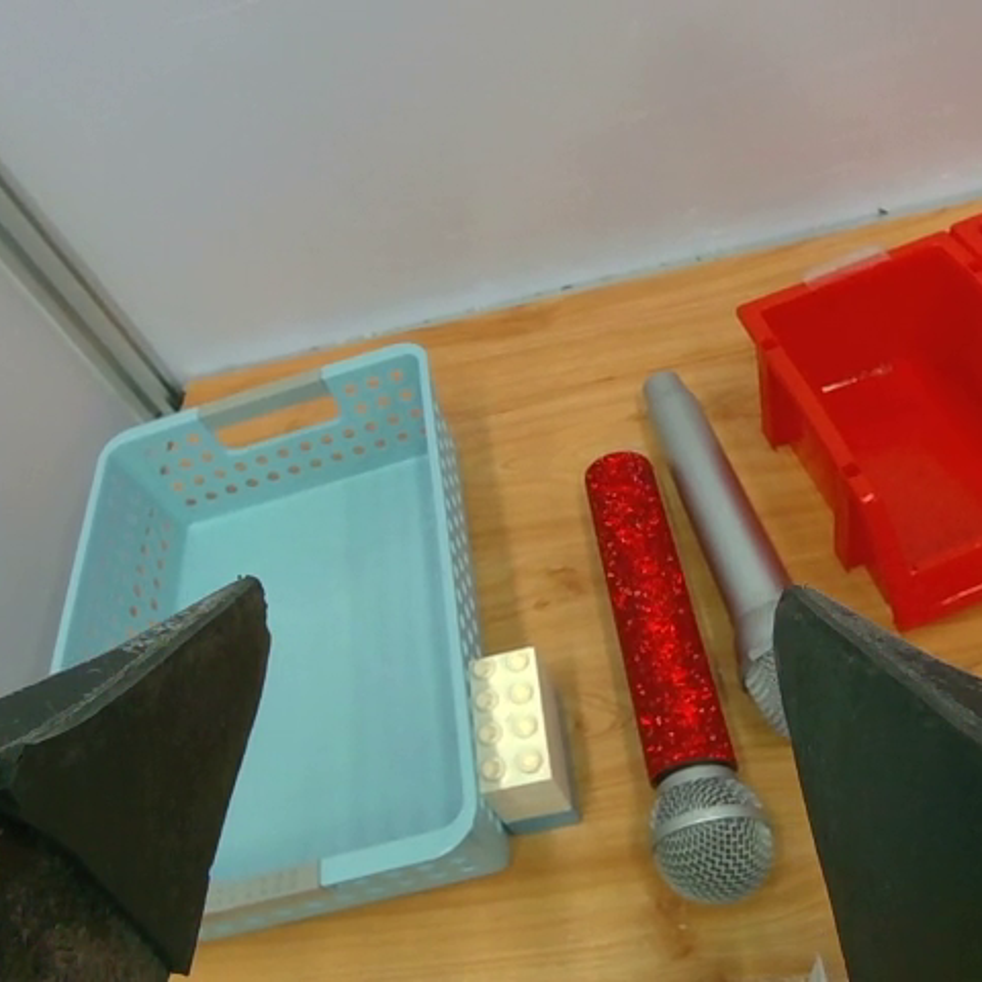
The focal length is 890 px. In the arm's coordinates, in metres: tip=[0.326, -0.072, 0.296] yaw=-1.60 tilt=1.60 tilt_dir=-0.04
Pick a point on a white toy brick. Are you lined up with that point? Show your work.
White toy brick: at (522, 768)
Where the gripper would land, going straight down: (705, 978)
Error right in the picture ~ -0.060 m
Error up in the picture ~ 0.069 m
Picture right, in the arm's axes = (cos(yaw), sin(yaw)) = (cos(-1.60), sin(-1.60)) = (-0.029, -1.000)
Picture up, in the arm's axes = (-sin(yaw), cos(yaw)) = (1.000, -0.029)
Move = error right * picture right + error up * picture up = -0.060 * (-0.029, -1.000) + 0.069 * (1.000, -0.029) = (0.071, 0.058) m
Target = tip + move = (0.326, -0.072) + (0.071, 0.058) = (0.397, -0.014) m
Distance to move = sqrt(0.071**2 + 0.058**2) = 0.092 m
Lined up (within 0.02 m)? 0.092 >= 0.02, so no
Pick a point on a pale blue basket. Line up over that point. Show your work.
Pale blue basket: at (324, 510)
Where the gripper would land, going straight down: (705, 978)
Error right in the picture ~ -0.205 m
Error up in the picture ~ 0.279 m
Picture right, in the arm's axes = (cos(yaw), sin(yaw)) = (cos(-1.60), sin(-1.60)) = (-0.029, -1.000)
Picture up, in the arm's axes = (-sin(yaw), cos(yaw)) = (1.000, -0.029)
Move = error right * picture right + error up * picture up = -0.205 * (-0.029, -1.000) + 0.279 * (1.000, -0.029) = (0.285, 0.197) m
Target = tip + move = (0.326, -0.072) + (0.285, 0.197) = (0.611, 0.125) m
Distance to move = sqrt(0.285**2 + 0.197**2) = 0.346 m
Lined up before the move (within 0.02 m)? 0.346 >= 0.02, so no
